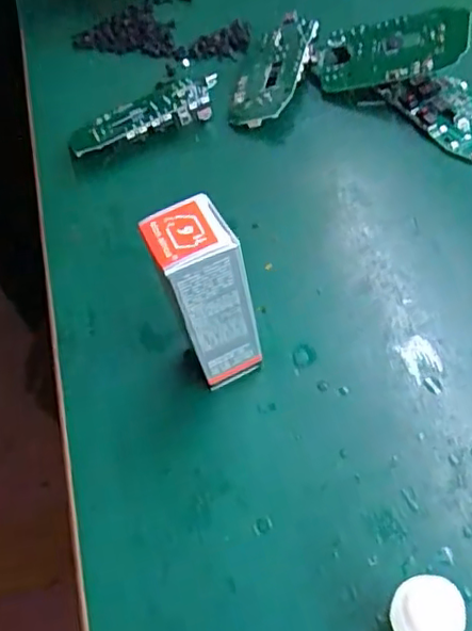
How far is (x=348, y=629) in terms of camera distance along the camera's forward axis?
242 millimetres

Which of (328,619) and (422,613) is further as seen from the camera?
(328,619)

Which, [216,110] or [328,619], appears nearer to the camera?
[328,619]

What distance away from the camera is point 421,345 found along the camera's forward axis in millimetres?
301

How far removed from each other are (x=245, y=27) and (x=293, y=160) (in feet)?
0.446

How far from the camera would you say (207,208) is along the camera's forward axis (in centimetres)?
23.6

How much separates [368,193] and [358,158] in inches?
1.04

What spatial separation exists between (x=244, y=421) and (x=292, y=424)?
0.070ft

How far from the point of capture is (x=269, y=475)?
0.279m

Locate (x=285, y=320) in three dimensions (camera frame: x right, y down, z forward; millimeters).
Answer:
(24, 2, 318)

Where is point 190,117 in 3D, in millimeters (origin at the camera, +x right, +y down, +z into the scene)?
(-28, -123, 398)

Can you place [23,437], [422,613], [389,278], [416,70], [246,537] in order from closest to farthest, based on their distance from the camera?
[422,613] → [246,537] → [389,278] → [416,70] → [23,437]

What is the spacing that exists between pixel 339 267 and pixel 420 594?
0.556ft

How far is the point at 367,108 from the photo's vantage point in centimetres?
38.8

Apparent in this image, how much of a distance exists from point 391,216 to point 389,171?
3.3 centimetres

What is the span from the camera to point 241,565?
0.849 feet

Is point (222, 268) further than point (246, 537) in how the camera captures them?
No

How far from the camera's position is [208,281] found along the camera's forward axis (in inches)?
9.30

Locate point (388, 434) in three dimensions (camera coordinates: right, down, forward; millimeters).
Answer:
(65, 51, 281)

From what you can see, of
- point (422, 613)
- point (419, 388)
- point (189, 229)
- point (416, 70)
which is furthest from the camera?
point (416, 70)

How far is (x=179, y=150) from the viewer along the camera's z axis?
1.292ft

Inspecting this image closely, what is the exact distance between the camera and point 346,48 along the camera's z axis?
40.3 centimetres

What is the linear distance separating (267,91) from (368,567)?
11.04 inches
